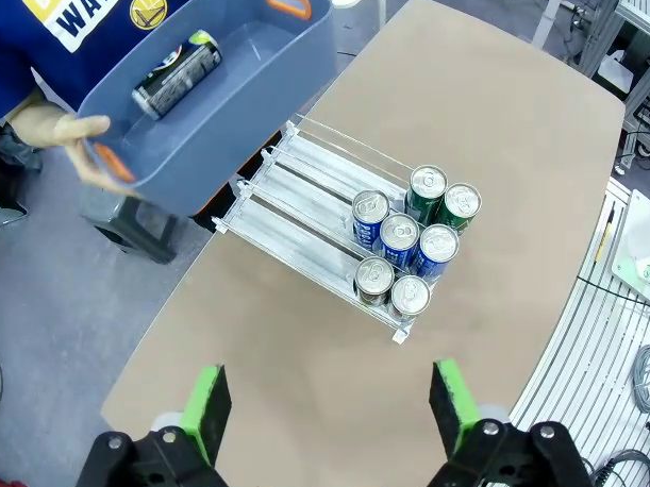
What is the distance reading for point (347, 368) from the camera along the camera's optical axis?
0.584 m

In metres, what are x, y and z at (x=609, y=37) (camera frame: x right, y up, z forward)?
(1.200, 0.884, 1.127)

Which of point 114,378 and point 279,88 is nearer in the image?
point 279,88

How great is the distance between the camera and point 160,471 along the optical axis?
3.43 inches

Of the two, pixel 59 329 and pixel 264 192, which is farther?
pixel 59 329

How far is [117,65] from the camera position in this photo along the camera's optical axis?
0.381 m

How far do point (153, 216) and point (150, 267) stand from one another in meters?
0.237

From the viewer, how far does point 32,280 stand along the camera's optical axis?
5.525 feet

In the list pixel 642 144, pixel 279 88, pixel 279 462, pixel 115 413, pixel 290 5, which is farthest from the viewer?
pixel 642 144

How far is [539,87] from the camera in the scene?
2.297 feet

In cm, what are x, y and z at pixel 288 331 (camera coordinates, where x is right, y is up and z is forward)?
(-5.9, -14.3, 61.2)

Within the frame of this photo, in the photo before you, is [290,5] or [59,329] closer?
[290,5]

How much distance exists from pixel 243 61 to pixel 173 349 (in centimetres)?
48.4

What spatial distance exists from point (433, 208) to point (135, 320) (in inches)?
59.20

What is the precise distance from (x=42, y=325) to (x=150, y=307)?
0.721 m

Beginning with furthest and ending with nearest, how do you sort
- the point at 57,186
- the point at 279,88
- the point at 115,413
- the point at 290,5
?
the point at 57,186 → the point at 115,413 → the point at 290,5 → the point at 279,88

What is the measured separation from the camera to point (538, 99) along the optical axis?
0.691 metres

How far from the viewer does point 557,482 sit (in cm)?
6.9

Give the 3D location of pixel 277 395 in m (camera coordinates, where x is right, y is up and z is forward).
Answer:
(-0.078, -0.244, 0.583)

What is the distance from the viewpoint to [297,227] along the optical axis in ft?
2.157

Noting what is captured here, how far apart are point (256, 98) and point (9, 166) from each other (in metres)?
2.382

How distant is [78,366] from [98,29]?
1669mm

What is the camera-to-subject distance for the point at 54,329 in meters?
1.583
